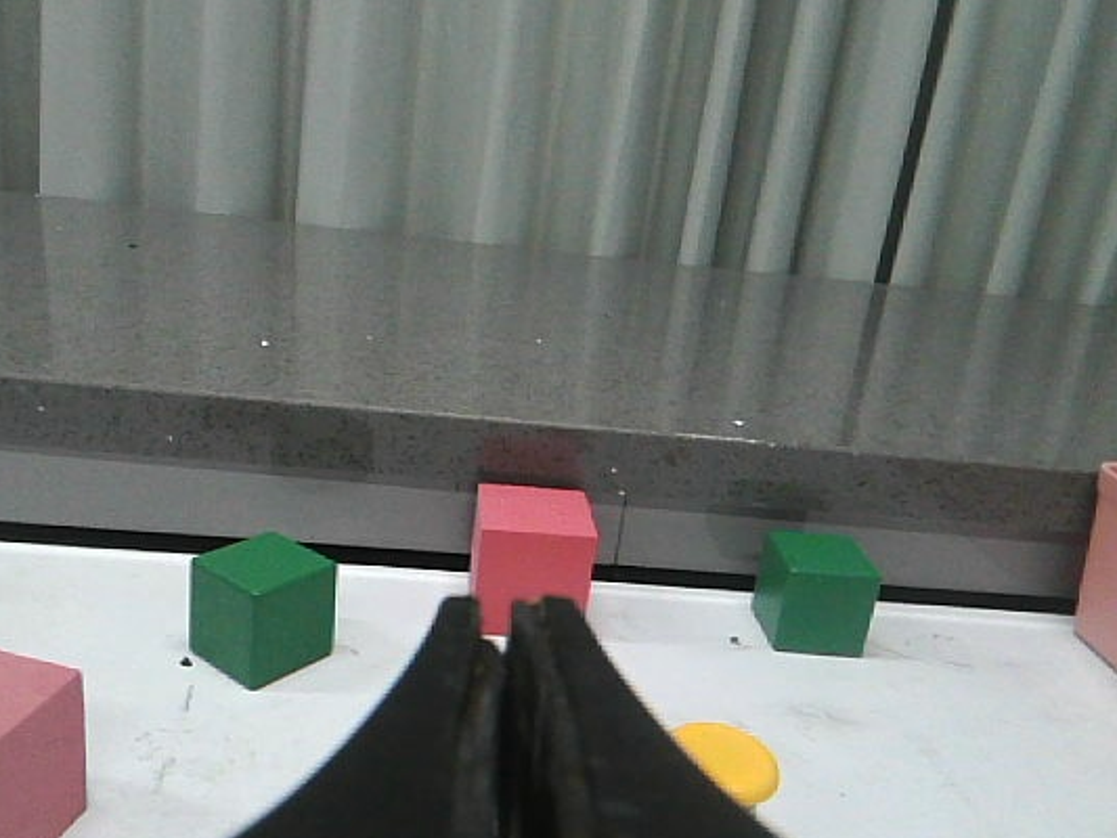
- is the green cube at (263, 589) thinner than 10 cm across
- yes
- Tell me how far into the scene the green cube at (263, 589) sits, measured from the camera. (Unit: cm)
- I'd say 44.7 cm.
